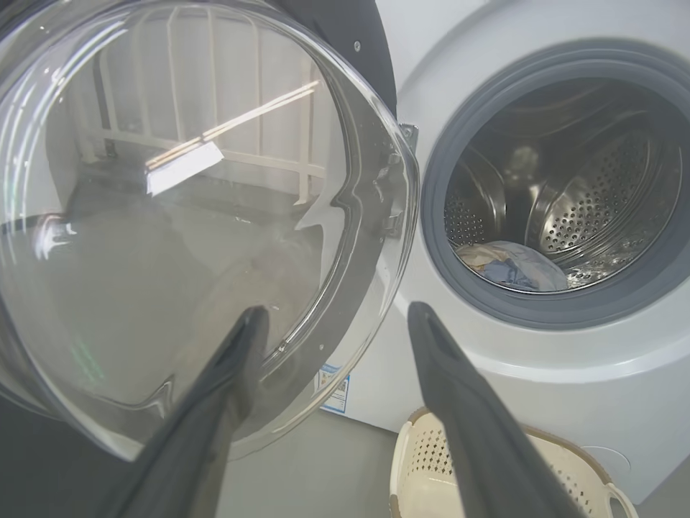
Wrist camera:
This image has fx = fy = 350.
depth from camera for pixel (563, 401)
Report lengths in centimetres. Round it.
47
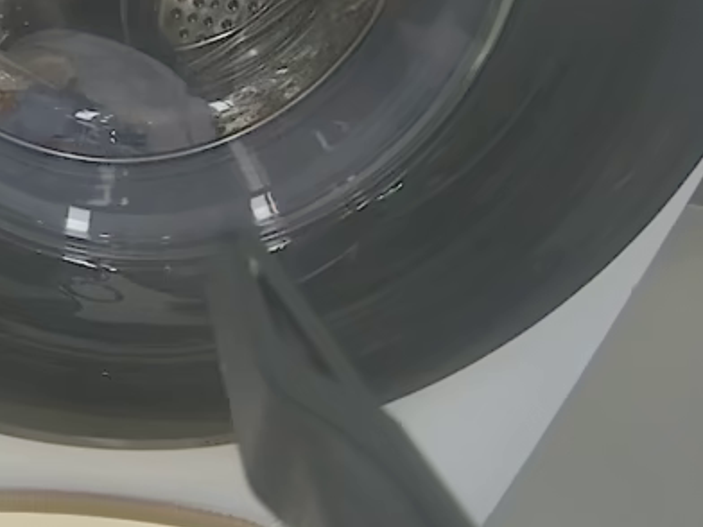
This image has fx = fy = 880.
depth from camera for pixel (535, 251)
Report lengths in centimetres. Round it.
42
